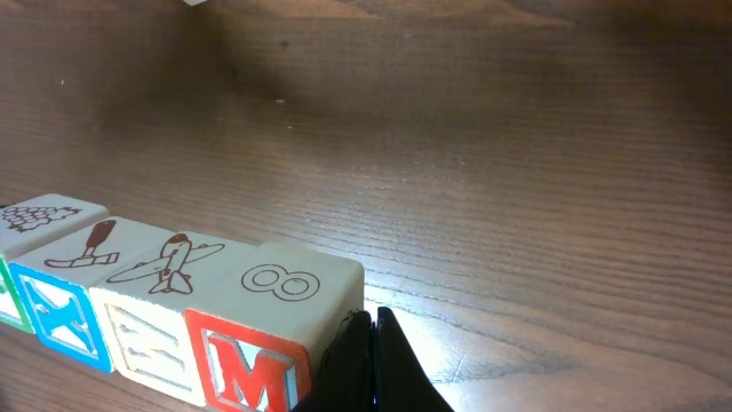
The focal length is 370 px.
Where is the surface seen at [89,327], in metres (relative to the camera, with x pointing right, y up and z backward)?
(-0.070, -0.032, -0.094)

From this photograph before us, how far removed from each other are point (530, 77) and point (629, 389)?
17.3cm

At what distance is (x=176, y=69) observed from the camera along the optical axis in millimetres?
240

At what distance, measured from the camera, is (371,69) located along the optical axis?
212 mm

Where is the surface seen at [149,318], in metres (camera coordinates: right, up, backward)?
(-0.050, -0.027, -0.086)

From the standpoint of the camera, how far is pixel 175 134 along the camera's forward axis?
0.800 feet

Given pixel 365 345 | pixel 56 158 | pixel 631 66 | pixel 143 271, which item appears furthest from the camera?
pixel 56 158

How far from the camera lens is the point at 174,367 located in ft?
0.294

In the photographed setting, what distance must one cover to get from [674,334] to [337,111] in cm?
21.4

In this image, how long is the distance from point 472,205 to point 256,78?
15.0 centimetres

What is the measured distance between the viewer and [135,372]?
9.5cm

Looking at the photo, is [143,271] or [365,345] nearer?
[365,345]

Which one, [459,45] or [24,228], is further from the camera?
[459,45]

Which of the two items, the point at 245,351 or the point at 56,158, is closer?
the point at 245,351

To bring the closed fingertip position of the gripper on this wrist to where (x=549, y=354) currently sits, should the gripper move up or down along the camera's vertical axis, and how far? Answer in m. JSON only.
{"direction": "down", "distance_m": 0.047}

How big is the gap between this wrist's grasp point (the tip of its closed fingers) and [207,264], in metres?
0.045

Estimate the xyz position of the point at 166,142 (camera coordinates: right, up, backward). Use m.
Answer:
(-0.131, 0.041, -0.246)

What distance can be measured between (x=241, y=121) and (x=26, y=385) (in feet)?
0.899

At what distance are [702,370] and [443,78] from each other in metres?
0.200

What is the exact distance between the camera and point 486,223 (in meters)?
0.205

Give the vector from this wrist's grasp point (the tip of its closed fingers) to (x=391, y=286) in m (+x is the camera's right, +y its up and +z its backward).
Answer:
(0.017, -0.014, -0.125)

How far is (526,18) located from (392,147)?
0.096 m

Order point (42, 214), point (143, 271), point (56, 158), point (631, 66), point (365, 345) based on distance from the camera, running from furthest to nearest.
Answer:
point (56, 158) > point (631, 66) > point (42, 214) > point (143, 271) > point (365, 345)

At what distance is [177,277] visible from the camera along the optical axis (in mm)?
94

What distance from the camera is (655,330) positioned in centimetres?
19.0

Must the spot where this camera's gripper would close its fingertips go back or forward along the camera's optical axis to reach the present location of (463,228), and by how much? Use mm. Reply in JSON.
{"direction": "forward", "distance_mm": 113}

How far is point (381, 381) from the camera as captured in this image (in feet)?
0.207
